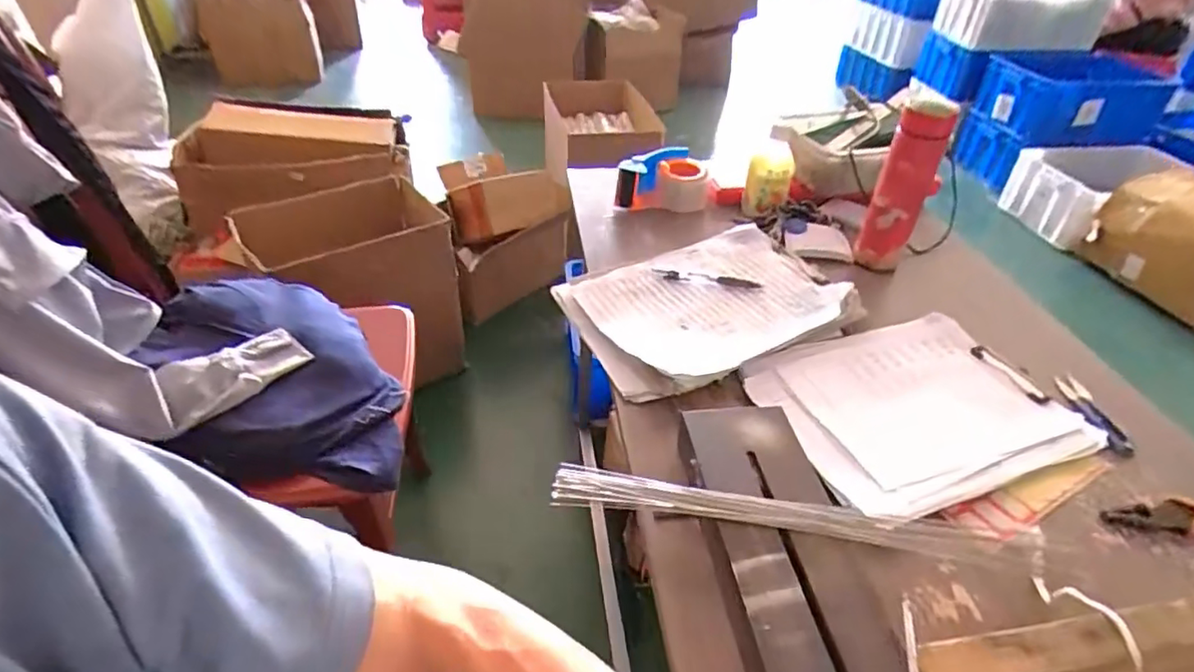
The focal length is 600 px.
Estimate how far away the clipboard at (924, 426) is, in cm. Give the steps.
Opposite edges: (741, 371), (1105, 445)
True span ≈ 39.3 cm
Span in pixels = √((1105 - 741)² + (445 - 371)²) = 371 px
Distance = focal length × true span / span in pixels = 600 × 39.3 / 371 = 63.6 cm
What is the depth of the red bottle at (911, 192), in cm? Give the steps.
Opposite edges: (938, 99), (876, 271)
True span ≈ 23.0 cm
Span in pixels = √((938 - 876)² + (271 - 99)²) = 183 px
Distance = focal length × true span / span in pixels = 600 × 23.0 / 183 = 75.4 cm
